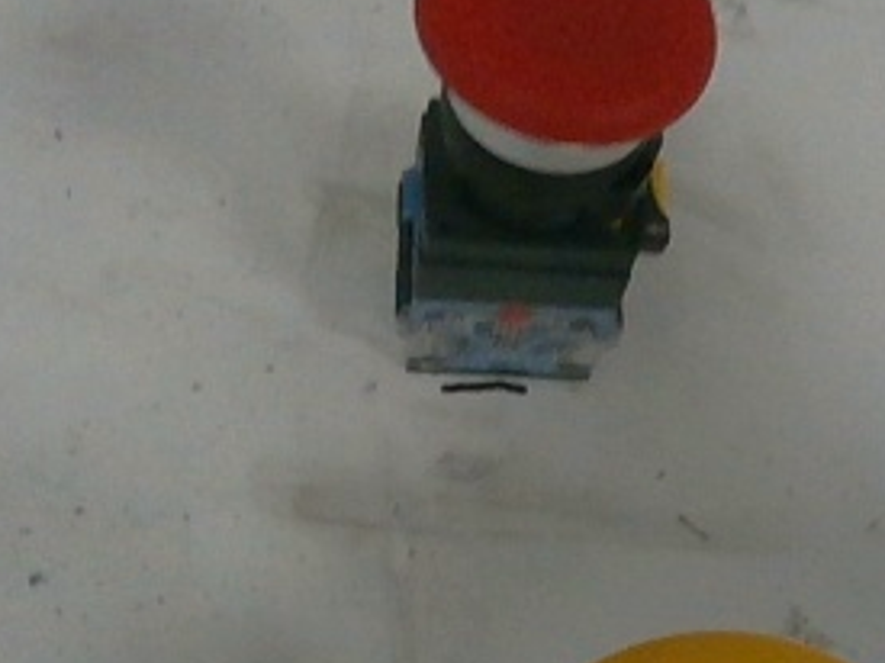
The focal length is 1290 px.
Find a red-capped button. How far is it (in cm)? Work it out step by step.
Pixel: (561, 14)
Edge pixels: (416, 20), (712, 20)
Size in the image = 712 - 416 = 296 px
Real size ~ 3.7 cm
Depth = focal length * real size / size in the image = 1290 * 3.7 / 296 = 16.1 cm
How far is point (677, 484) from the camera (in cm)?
21.9
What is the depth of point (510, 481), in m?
0.215
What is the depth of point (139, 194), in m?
0.225
